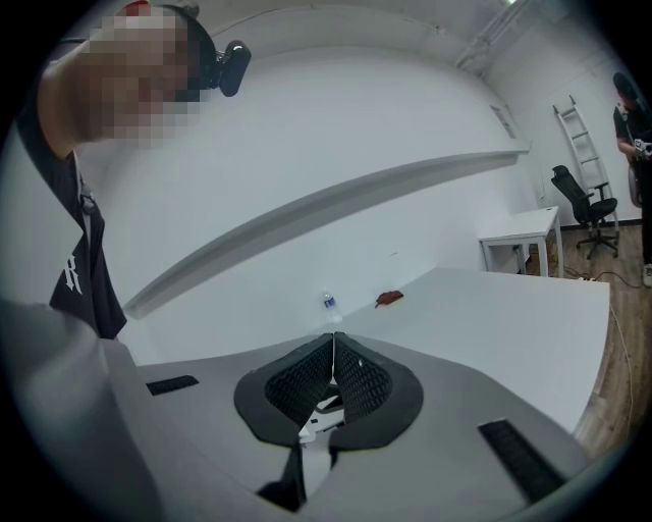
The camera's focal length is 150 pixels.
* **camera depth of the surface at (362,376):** 7.2 cm
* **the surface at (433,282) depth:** 79.5 cm
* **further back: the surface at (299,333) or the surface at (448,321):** the surface at (299,333)
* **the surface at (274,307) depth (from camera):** 84.7 cm
